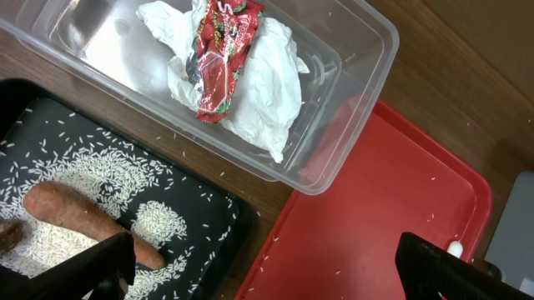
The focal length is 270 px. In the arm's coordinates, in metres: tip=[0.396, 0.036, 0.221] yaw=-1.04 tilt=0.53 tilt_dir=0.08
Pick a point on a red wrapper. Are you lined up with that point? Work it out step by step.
Red wrapper: at (221, 58)
Where the gripper would land: (217, 182)
Offset right in the picture ≈ -0.001 m
Offset up in the picture ≈ 0.131 m
Picture right, in the arm's axes = (cos(yaw), sin(yaw)) = (cos(-1.04), sin(-1.04)) = (0.506, -0.862)
Picture up, in the arm's axes = (-sin(yaw), cos(yaw)) = (0.862, 0.506)
Move = offset right × picture right + offset up × picture up = -0.001 × (0.506, -0.862) + 0.131 × (0.862, 0.506) = (0.112, 0.067) m
Goal = tip + move = (0.396, 0.036) + (0.112, 0.067) = (0.508, 0.103) m
Distance to move = √(0.112² + 0.067²) = 0.131 m
Lined up (within 0.02 m)? 0.131 ≥ 0.02, so no
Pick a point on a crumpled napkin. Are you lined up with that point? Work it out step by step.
Crumpled napkin: at (267, 92)
Where the gripper would land: (217, 182)
Offset right in the picture ≈ 0.052 m
Offset up in the picture ≈ 0.102 m
Picture right, in the arm's axes = (cos(yaw), sin(yaw)) = (cos(-1.04), sin(-1.04)) = (0.506, -0.862)
Picture up, in the arm's axes = (-sin(yaw), cos(yaw)) = (0.862, 0.506)
Move = offset right × picture right + offset up × picture up = 0.052 × (0.506, -0.862) + 0.102 × (0.862, 0.506) = (0.114, 0.007) m
Goal = tip + move = (0.396, 0.036) + (0.114, 0.007) = (0.510, 0.043) m
Distance to move = √(0.114² + 0.007²) = 0.114 m
Lined up (within 0.02 m)? 0.114 ≥ 0.02, so no
